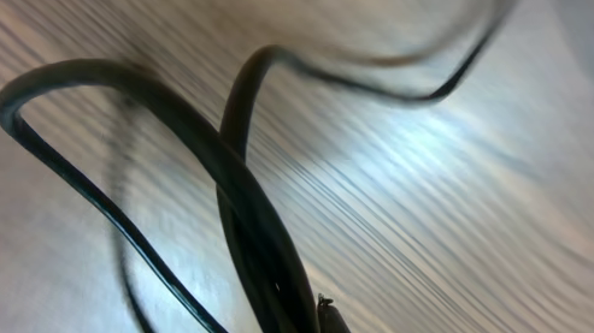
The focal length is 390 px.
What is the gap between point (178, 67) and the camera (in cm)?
20.1

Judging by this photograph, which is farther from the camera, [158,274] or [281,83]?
[158,274]

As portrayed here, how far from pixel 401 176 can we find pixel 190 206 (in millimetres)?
119

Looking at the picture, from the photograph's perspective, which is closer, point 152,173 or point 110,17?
point 110,17

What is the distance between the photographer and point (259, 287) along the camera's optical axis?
0.07 metres

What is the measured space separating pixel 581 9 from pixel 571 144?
0.07 m

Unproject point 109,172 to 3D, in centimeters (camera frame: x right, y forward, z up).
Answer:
(-10.2, 21.6, -0.3)

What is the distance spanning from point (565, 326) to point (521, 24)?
197mm

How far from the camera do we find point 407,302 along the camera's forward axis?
0.24m

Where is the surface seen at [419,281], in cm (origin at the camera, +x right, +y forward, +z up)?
(7.6, 23.6, -7.2)

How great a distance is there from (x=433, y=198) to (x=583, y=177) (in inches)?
3.52

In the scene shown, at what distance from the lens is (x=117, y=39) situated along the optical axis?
7.77 inches

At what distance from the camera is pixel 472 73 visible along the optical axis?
202 millimetres

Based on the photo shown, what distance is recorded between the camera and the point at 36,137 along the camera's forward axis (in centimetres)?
21.0

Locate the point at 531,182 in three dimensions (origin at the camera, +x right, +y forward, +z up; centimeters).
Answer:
(13.6, 21.9, -0.9)

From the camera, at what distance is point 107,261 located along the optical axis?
0.755 feet

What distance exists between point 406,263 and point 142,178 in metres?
0.16

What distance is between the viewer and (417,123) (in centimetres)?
20.9

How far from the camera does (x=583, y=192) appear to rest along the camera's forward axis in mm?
221

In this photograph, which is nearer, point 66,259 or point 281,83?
point 281,83

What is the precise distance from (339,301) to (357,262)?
2.9 cm
